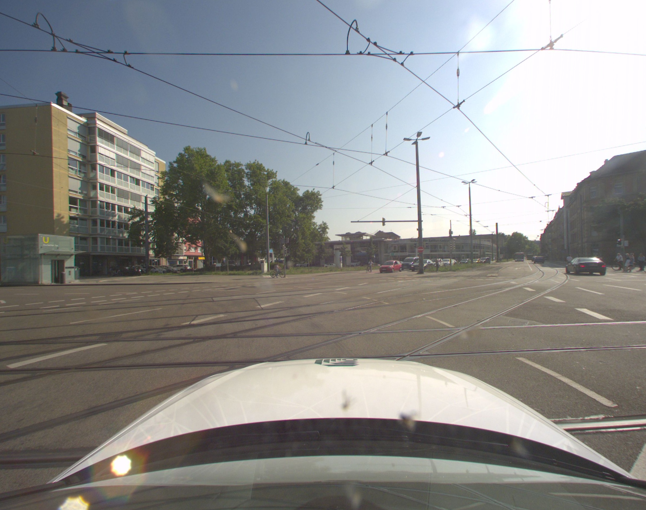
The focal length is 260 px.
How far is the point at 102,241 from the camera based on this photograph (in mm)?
40910

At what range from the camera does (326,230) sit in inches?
2196

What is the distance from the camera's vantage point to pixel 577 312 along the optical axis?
21.7 ft

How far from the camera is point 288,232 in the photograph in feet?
200

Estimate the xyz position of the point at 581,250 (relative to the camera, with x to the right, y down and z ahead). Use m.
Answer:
(56.16, -0.84, 54.48)

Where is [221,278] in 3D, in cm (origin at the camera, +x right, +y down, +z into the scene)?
(-993, 230, 2619)

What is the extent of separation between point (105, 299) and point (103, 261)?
3978 cm

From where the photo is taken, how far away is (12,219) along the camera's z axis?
1437 inches

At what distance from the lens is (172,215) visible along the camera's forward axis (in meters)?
39.4

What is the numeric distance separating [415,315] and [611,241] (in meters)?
61.5

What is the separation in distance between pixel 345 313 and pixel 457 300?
459cm

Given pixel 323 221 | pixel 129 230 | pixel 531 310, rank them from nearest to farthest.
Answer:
1. pixel 531 310
2. pixel 129 230
3. pixel 323 221

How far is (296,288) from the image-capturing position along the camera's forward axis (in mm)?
14644

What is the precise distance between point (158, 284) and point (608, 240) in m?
68.2

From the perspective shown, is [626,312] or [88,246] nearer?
[626,312]

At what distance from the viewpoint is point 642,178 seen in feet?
139

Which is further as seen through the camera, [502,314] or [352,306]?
[352,306]

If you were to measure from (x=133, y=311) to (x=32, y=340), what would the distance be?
9.84 ft

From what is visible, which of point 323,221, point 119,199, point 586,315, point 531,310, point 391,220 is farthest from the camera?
point 323,221

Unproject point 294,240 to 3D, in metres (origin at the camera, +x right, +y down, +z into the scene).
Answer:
(-5.22, -2.75, 50.26)

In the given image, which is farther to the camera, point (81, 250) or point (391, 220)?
point (81, 250)

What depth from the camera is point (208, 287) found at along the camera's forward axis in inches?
651

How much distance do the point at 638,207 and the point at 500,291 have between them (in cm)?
4393
